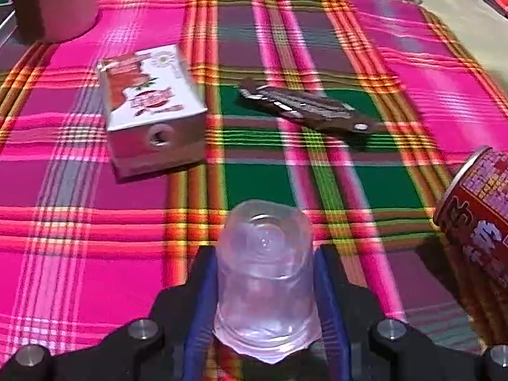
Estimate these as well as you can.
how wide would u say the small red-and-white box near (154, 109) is 5 cm
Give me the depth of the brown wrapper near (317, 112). 24 cm
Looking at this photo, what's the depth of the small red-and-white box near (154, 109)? 18 cm
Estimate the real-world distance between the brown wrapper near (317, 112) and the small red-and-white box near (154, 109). 10 cm
